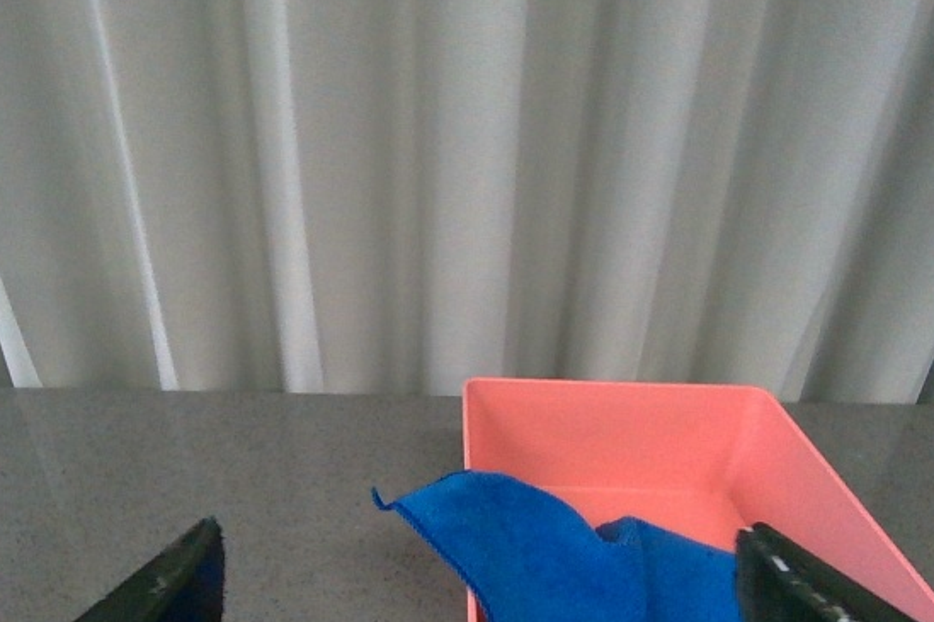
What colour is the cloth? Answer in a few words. Bright blue
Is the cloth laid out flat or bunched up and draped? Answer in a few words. Bunched up and draped
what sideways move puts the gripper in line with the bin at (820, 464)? Right by 260 millimetres.
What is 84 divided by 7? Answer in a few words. Twelve
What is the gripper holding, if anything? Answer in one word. Nothing
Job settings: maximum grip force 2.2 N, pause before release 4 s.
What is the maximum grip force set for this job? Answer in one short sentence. The maximum grip force is 2.2 N.
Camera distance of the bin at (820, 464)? 443 millimetres.
